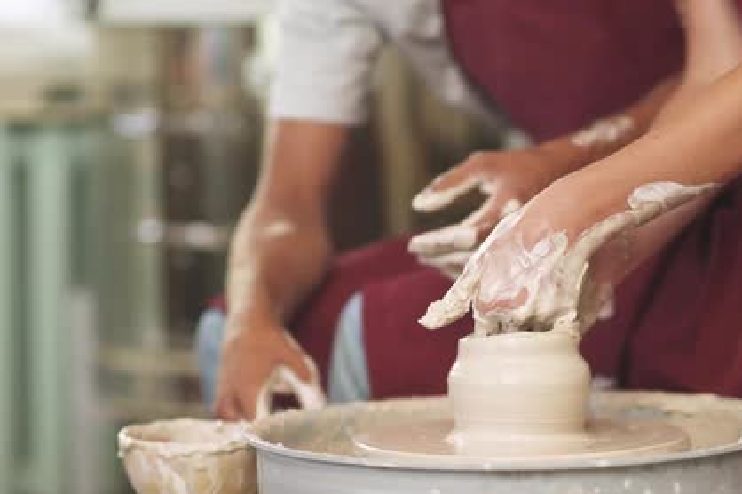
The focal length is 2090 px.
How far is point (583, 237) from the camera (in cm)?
156.8
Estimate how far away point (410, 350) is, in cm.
195.4
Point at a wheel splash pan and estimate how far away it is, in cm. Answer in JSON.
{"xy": [524, 493], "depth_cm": 142.9}
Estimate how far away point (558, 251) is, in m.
1.555
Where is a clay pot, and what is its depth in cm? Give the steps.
Pixel: (519, 390)
Opposite edges: (449, 395), (592, 379)
Apparent size = √((592 - 449)² + (395 - 379)²) = 144 px
Physical size ≈ 10.8 cm
Distance from the camera = focal length × physical size / apparent size = 2090 × 10.8 / 144 = 156.8 cm
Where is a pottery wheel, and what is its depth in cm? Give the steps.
Pixel: (520, 445)
Opposite edges: (354, 445), (687, 441)
Apparent size = √((687 - 354)² + (445 - 441)²) = 333 px
Physical size ≈ 25.4 cm
Distance from the camera = focal length × physical size / apparent size = 2090 × 25.4 / 333 = 159.4 cm
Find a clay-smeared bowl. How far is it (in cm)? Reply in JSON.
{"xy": [192, 473], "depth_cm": 168.7}
